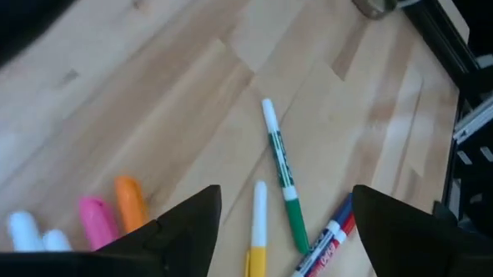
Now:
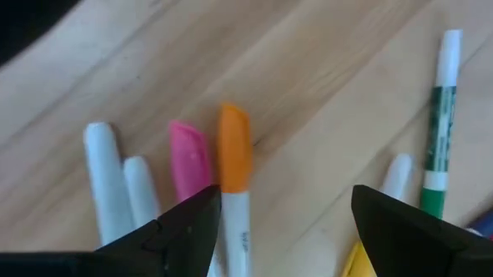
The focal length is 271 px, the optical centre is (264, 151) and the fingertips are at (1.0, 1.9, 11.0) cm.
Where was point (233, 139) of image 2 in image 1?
[129, 198]
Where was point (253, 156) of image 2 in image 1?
[147, 208]
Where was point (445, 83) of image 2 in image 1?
[272, 130]
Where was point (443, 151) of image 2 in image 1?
[286, 172]
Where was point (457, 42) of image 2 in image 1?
[271, 105]
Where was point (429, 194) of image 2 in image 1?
[290, 203]
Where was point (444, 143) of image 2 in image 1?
[284, 167]
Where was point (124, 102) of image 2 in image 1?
[40, 192]
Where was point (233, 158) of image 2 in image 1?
[132, 211]
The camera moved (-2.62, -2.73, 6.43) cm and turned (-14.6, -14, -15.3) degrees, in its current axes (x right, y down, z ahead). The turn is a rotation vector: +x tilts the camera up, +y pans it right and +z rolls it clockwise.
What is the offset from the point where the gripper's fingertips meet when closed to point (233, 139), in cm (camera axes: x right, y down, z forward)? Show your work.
Same point in image 1: (129, 198)
Lens distortion: small
With the camera's turn undone = (129, 198) rotated by (14.6, 14, 15.3) degrees = (205, 102)
Parallax in y = 102 - 139 = -37 px
Pixels from centre = 102 - 151 = -49 px
Depth = (focal length * move down - pixels from centre * move ahead) / parallax = (271 * (-2.73) - (-49) * 6.43) / (-37) = (-739.83 - (-315.07)) / (-37) = -424.76 / (-37) = 11.5 cm
Right of the camera = (x - centre x) * depth / focal length = (233 - 264) * 11.5 / 271 = -1.3 cm
Down from the camera = (y - centre y) * depth / focal length = (139 - 151) * 11.5 / 271 = -0.5 cm
Offset = (right, down, depth) - fingertips = (-1.3, -0.5, 11.5) - (1.0, 1.9, 11.0) = (-2.3, -2.4, 0.5) cm
Between the fingers? no
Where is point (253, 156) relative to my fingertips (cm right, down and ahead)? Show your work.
Same point in image 1: (147, 208)
Lens distortion: small
With the camera's turn undone = (147, 208) rotated by (14.6, 14, 15.3) degrees = (219, 115)
Parallax in y = 115 - 156 = -41 px
Pixels from centre = 115 - 151 = -36 px
Depth = (focal length * move down - pixels from centre * move ahead) / parallax = (271 * (-2.73) - (-36) * 6.43) / (-41) = (-739.83 - (-231.48)) / (-41) = -508.35 / (-41) = 12.4 cm
Right of the camera = (x - centre x) * depth / focal length = (253 - 264) * 12.4 / 271 = -0.5 cm
Down from the camera = (y - centre y) * depth / focal length = (156 - 151) * 12.4 / 271 = 0.2 cm
Offset = (right, down, depth) - fingertips = (-0.5, 0.2, 12.4) - (1.0, 1.9, 11.0) = (-1.5, -1.7, 1.4) cm
Between the fingers? no
